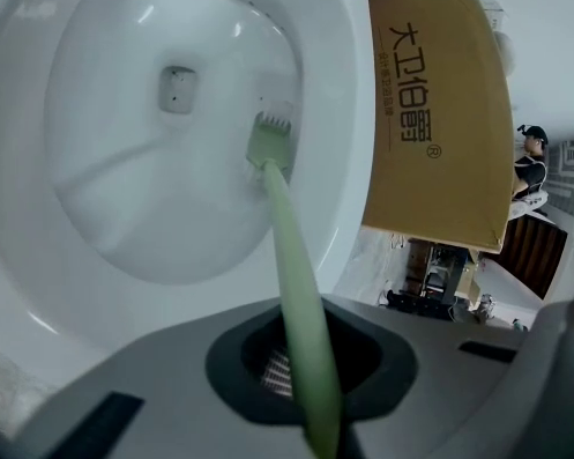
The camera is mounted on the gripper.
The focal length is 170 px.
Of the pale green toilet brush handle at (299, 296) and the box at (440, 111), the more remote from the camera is the box.
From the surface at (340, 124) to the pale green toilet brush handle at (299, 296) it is 6.4 in.
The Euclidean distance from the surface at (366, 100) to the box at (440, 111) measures 12.9 in.
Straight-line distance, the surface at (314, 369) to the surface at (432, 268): 151.6 in.
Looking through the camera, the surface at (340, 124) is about 6.0 in away.
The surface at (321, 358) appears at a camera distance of 3.0 in.
